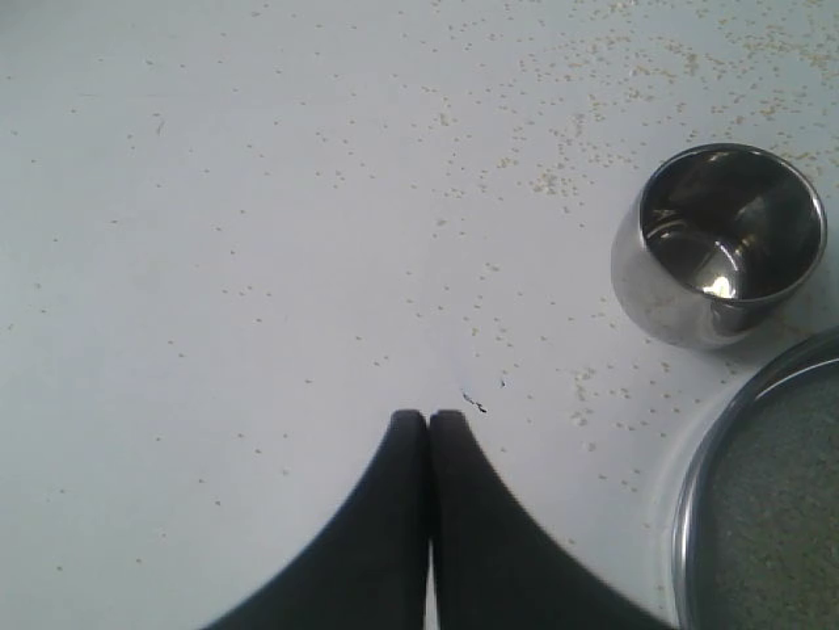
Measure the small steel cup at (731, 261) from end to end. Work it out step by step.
Physical size ≈ 6.7 cm
Edges: (650, 180), (776, 306)
Size in the image = √((776 − 650)² + (306 − 180)²) = 178 px
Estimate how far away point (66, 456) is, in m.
0.32
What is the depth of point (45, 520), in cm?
31.3
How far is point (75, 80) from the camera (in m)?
0.42
